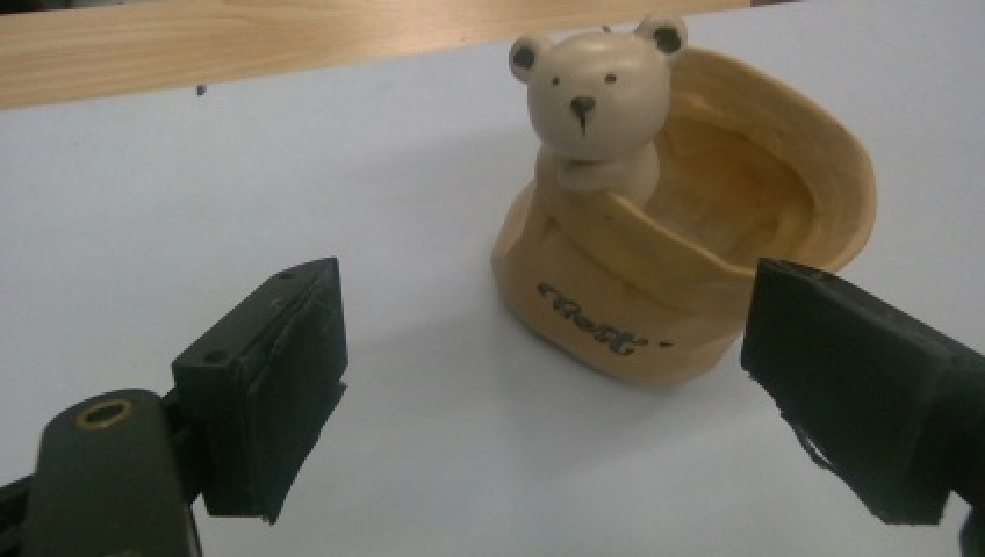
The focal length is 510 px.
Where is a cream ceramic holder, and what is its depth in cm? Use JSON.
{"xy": [623, 277], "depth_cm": 12.6}
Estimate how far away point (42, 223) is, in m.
0.18
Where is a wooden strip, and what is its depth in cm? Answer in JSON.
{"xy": [87, 52], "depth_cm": 25.6}
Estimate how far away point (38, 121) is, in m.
0.20
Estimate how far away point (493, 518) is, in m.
0.15
